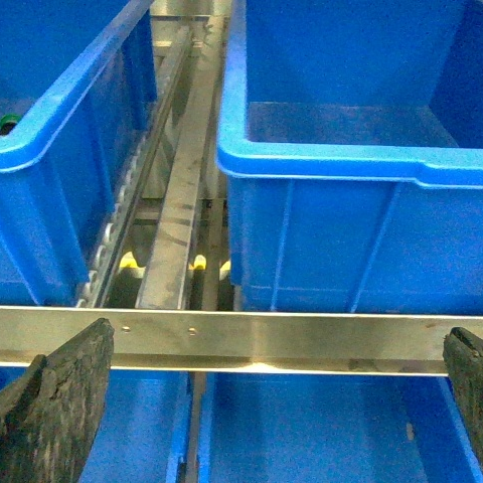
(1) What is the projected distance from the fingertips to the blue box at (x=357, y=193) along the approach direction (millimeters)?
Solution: The gripper's remaining advance to be level with the blue box at (x=357, y=193) is 151 mm.
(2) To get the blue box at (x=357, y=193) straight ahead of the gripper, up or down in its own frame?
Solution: To aim directly at the blue box at (x=357, y=193), the end effector must shift, in its own frame, down.
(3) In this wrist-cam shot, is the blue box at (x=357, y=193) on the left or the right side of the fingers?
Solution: To bring the tool in line with the blue box at (x=357, y=193), nudge it right.
